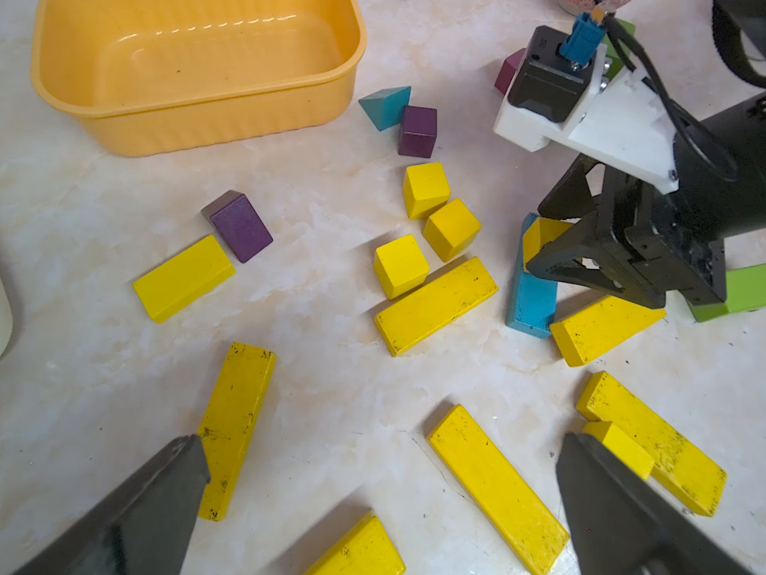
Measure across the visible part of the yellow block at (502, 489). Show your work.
Physical size ≈ 3.0 cm
Edge pixels: (480, 507), (519, 476)
Size in pixels = √((519 - 480)² + (507 - 476)²) = 50 px
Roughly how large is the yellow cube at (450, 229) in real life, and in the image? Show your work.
Physical size ≈ 3.8 cm
Edge pixels: (432, 246), (471, 213)
Size in pixels = √((471 - 432)² + (246 - 213)²) = 51 px
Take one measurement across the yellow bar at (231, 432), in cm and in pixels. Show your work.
Physical size ≈ 3.2 cm
Edge pixels: (201, 422), (251, 439)
Size in pixels = √((251 - 201)² + (439 - 422)²) = 53 px
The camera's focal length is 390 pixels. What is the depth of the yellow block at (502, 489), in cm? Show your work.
Depth = focal length × physical size / size in pixels = 390 × 3.0 / 50 = 23.4 cm
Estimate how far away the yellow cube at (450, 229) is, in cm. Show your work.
Depth = focal length × physical size / size in pixels = 390 × 3.8 / 51 = 29.1 cm
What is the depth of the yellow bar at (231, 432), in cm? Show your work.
Depth = focal length × physical size / size in pixels = 390 × 3.2 / 53 = 23.5 cm
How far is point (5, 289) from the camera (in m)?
0.271
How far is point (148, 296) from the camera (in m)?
0.263
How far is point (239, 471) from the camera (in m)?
0.235
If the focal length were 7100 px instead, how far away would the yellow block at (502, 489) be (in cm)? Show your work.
Depth = focal length × physical size / size in pixels = 7100 × 3.0 / 50 = 426.0 cm
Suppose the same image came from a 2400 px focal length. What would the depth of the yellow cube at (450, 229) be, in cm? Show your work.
Depth = focal length × physical size / size in pixels = 2400 × 3.8 / 51 = 178.8 cm
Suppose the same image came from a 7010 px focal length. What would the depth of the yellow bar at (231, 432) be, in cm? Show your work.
Depth = focal length × physical size / size in pixels = 7010 × 3.2 / 53 = 423.2 cm
